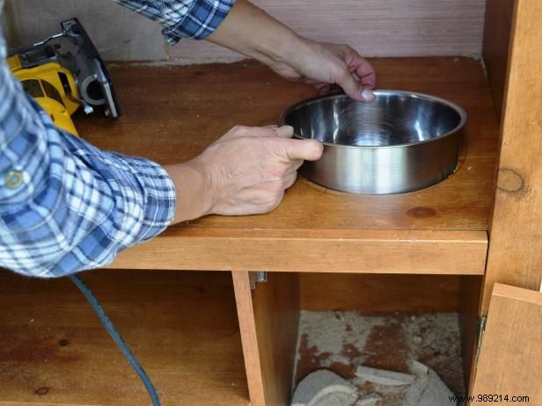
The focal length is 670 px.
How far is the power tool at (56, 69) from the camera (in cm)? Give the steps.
Edges: (60, 22), (117, 117)
True size parallel to the image plane ≈ 17.2 cm
Size in pixels = √((117 − 60)² + (117 − 22)²) = 111 px
Depth = focal length × true size ÷ size in pixels = 670 × 17.2 ÷ 111 = 103.8 cm
